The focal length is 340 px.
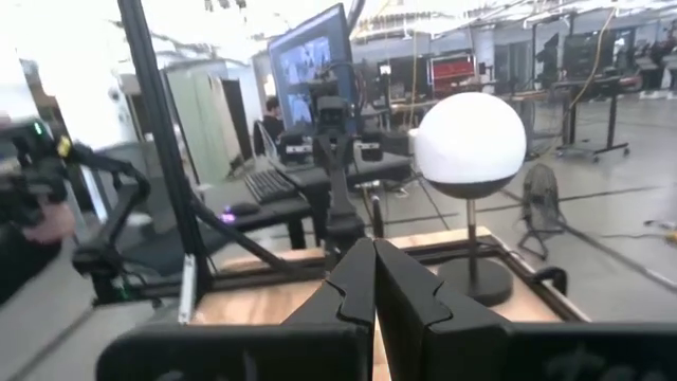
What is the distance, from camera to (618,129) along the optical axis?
14.995 feet

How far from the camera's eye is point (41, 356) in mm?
1992

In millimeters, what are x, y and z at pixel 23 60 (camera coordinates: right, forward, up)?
(-3262, 3521, 1358)

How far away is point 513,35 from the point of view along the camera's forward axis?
14.056 ft

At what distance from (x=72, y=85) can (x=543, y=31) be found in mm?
5580

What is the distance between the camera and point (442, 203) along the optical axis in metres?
3.54

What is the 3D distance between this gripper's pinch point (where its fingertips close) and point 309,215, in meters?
1.09

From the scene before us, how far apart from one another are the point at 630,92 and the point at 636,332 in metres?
5.98

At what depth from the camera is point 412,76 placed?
4.36m

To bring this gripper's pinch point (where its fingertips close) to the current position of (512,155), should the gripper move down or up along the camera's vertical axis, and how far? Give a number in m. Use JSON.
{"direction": "up", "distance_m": 0.081}

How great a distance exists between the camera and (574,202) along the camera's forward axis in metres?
3.09

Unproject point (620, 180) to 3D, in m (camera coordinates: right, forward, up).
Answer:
(2.834, 3.421, 0.118)

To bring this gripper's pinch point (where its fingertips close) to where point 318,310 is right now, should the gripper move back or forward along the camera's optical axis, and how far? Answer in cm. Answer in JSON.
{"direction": "back", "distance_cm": 4.6}

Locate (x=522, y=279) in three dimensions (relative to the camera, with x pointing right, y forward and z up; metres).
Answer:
(0.391, 0.729, -0.187)

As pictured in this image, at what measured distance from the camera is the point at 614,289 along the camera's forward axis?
1941mm

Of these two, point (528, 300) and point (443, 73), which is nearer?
point (528, 300)

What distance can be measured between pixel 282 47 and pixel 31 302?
288.2 centimetres

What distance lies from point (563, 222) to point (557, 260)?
1.959 feet

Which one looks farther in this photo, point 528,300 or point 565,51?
point 565,51

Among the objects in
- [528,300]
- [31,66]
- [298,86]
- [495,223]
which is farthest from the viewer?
[31,66]

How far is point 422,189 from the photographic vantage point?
398.9 centimetres

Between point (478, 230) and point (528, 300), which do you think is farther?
point (478, 230)

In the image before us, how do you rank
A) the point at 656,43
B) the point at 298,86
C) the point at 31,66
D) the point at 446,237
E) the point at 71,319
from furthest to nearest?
the point at 656,43, the point at 31,66, the point at 71,319, the point at 298,86, the point at 446,237

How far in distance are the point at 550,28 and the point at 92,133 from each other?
5649 millimetres

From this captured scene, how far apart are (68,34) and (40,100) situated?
0.76 meters

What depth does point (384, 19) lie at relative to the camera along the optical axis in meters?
4.19

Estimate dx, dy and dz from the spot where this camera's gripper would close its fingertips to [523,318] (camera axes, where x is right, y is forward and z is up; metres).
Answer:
(0.326, 0.514, -0.212)
